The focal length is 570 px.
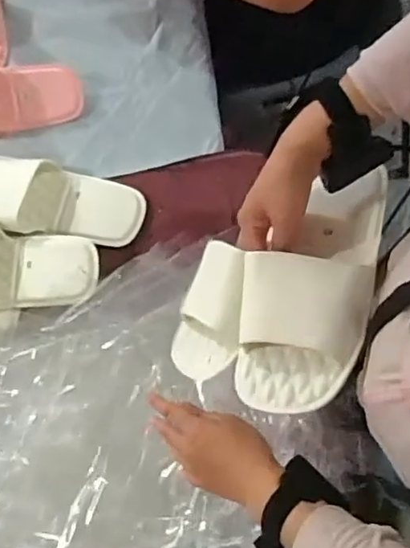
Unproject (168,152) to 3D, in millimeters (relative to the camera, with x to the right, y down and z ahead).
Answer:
(-50, -170, 808)

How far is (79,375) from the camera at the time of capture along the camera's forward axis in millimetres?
680

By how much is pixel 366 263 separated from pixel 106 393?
34.4 cm

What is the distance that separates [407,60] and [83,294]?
1.494 feet

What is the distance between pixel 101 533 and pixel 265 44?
76.4cm

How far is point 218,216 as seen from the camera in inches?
30.32

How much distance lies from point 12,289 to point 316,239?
1.312ft

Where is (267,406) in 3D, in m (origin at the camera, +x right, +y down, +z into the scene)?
(0.057, 0.119, 0.511)

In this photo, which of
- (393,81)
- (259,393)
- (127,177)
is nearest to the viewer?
(393,81)

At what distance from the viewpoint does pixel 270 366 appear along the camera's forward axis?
0.526 metres

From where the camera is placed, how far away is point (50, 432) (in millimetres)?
670

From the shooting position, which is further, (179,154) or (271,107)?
(271,107)

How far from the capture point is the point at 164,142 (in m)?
0.806

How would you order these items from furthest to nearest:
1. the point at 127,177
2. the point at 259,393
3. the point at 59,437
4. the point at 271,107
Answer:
the point at 271,107 > the point at 127,177 > the point at 59,437 > the point at 259,393

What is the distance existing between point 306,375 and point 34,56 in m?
0.607

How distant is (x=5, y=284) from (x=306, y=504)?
46.8 cm

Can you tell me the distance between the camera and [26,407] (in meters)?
0.670

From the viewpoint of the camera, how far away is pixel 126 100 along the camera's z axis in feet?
2.651

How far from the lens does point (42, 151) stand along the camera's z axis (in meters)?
0.807

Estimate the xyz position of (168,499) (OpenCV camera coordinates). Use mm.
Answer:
(-41, 257, 654)

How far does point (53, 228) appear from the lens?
77.0cm

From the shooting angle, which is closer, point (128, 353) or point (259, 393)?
point (259, 393)
